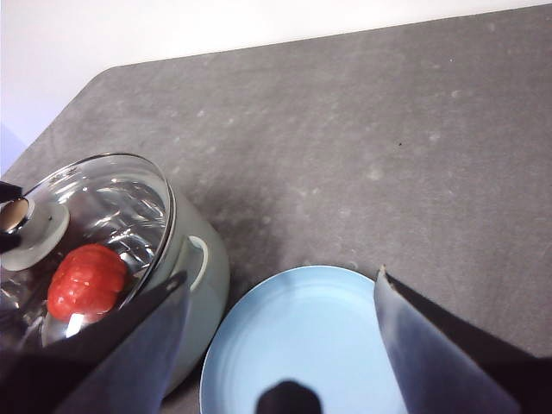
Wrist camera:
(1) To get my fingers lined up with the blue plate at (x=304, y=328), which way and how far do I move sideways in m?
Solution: 0.021 right
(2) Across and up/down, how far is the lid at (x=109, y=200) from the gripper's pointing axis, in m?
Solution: 0.199 left / 0.085 down
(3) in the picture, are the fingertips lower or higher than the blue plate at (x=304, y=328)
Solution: Higher.
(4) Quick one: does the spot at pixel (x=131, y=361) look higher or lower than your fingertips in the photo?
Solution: Lower.
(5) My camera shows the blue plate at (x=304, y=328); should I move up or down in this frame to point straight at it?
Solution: down
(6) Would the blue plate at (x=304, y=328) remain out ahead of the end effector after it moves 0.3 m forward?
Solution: No.
